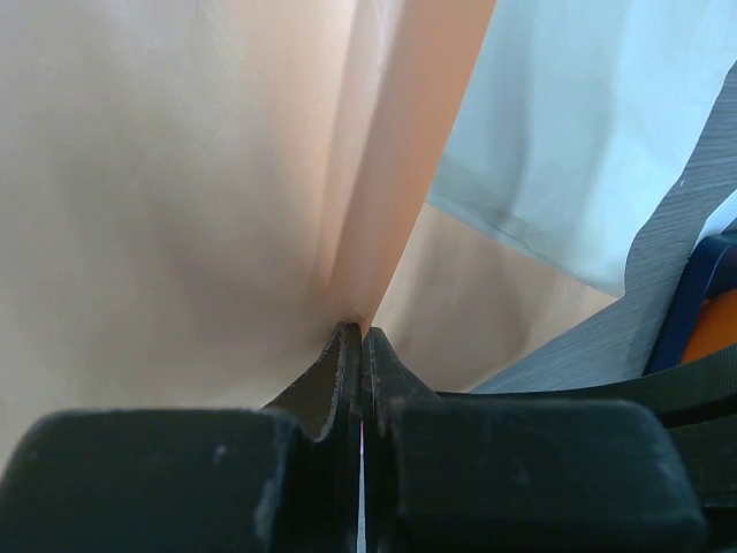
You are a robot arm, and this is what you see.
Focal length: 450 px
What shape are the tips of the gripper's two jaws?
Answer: tapered to a narrow point
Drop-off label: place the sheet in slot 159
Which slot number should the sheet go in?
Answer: slot 159
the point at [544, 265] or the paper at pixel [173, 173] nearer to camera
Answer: the paper at pixel [173, 173]
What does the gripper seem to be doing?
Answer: pinching or folding a thin, flexible sheet
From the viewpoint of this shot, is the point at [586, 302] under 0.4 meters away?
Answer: yes
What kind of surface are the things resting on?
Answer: a grey, streaky surface, perhaps a tabletop
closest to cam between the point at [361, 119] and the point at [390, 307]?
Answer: the point at [361, 119]
